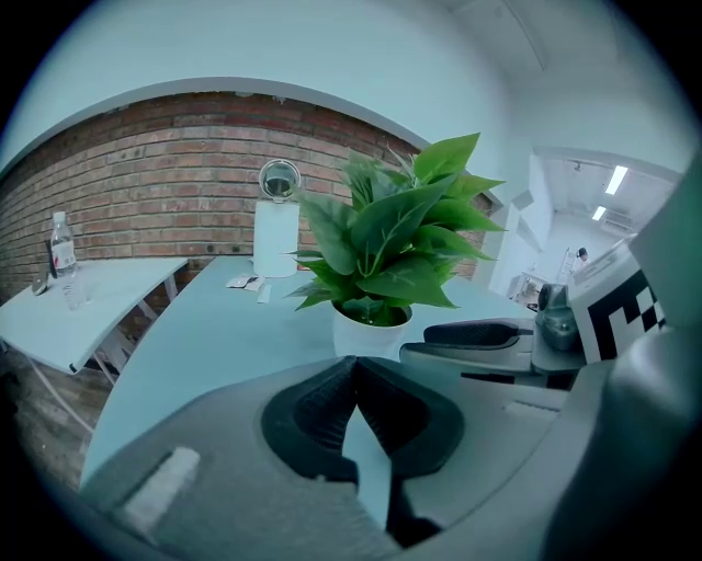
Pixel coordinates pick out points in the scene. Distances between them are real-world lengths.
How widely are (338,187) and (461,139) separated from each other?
2.169ft

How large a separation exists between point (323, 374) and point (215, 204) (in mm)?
731

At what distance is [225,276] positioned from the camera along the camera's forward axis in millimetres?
404

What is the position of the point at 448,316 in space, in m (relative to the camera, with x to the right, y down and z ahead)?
(0.251, 0.100, 0.392)

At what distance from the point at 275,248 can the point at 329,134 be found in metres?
0.557

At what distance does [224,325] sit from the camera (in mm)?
235

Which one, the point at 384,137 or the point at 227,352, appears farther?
the point at 384,137

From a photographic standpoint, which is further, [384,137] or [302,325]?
[384,137]

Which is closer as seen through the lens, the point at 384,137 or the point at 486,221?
the point at 486,221

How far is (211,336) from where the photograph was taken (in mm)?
205

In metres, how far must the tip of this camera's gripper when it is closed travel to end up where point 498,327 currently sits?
0.136

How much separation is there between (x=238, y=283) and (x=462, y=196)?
0.469m

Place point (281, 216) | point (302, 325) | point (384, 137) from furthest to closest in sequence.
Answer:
point (384, 137)
point (281, 216)
point (302, 325)

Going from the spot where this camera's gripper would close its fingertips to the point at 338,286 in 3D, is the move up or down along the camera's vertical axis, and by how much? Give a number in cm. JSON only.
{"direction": "up", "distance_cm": 4.5}

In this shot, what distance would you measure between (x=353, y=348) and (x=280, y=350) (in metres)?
0.116

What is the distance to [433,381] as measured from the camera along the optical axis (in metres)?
0.065

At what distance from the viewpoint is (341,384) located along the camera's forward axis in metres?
0.082

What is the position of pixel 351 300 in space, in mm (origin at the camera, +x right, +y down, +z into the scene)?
(-1, 22, 160)

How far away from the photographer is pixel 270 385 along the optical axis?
6.3 cm

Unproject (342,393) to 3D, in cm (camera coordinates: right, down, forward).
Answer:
(-0.5, 6.6, 8.2)

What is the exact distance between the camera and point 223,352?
188 millimetres

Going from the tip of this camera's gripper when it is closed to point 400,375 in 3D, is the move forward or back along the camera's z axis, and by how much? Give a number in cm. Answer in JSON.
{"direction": "back", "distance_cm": 3.6}

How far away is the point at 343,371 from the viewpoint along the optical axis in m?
0.086

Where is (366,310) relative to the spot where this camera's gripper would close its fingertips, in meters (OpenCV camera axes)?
(0.007, -0.020, 0.058)

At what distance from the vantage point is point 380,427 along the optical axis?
0.078 metres

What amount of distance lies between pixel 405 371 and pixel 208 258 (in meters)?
0.775

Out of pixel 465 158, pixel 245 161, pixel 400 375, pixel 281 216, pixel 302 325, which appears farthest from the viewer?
pixel 245 161
